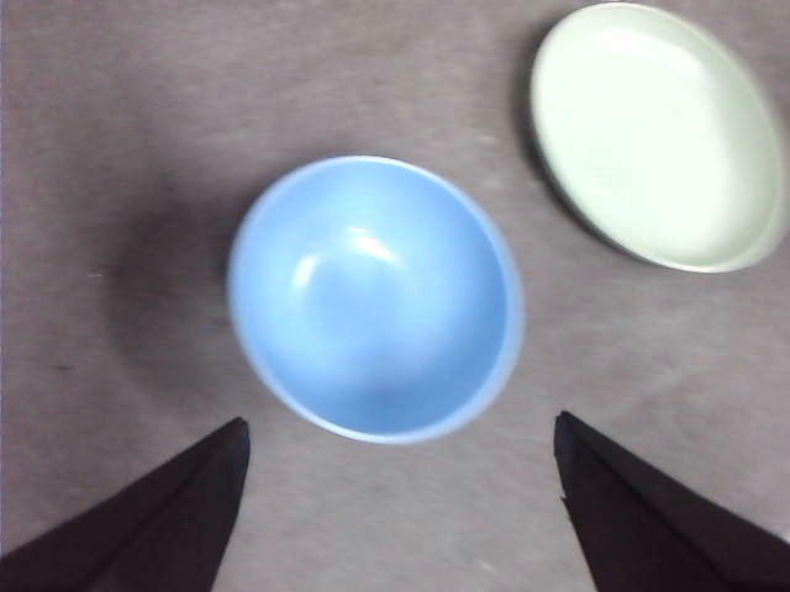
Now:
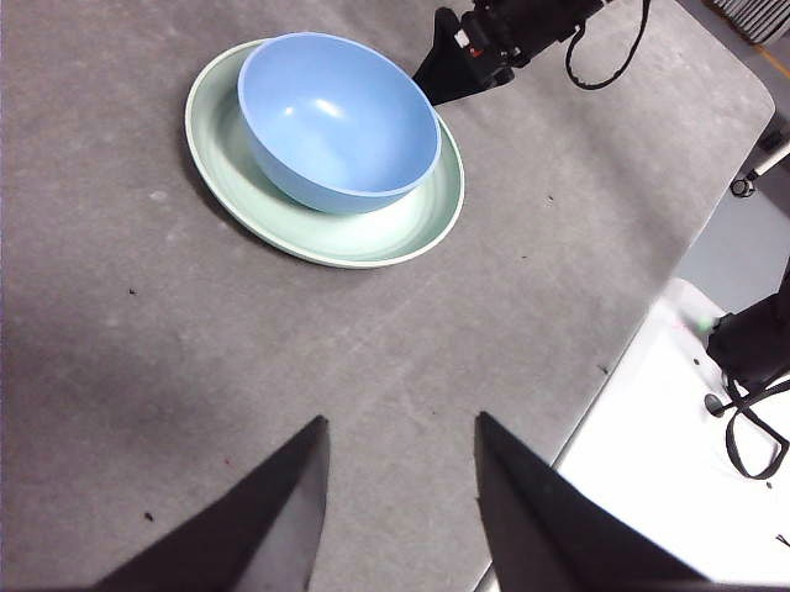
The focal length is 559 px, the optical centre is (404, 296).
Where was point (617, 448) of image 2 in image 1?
out of view
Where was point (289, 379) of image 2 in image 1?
[559, 351]
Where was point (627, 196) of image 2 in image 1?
out of view
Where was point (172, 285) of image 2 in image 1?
hidden
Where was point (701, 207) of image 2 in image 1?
out of view
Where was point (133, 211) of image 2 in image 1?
[464, 149]
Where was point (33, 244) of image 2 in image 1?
hidden
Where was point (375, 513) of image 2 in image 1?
hidden
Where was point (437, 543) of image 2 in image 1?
hidden
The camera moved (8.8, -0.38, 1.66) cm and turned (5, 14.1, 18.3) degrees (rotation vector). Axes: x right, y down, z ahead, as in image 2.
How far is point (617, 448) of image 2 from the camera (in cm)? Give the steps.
In image 1: out of view, so can't triangulate
Depth: about 39.7 cm
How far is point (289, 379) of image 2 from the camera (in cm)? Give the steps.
In image 1: (559, 351)
Lens distortion: small
With the camera's turn undone = (559, 351) rotated by (-5, -14.1, -18.3) degrees = (437, 368)
Disparity in x = 437 - 289 = 148 px
Pixels from centre = 437 - 404 = 33 px
Depth = (focal length * move right - pixels from centre * move ahead) / disparity = (559 * 8.8 - 33 * 1.66) / 148 = (4919.2 - 54.78) / 148 = 4864.42 / 148 = 32.9 cm
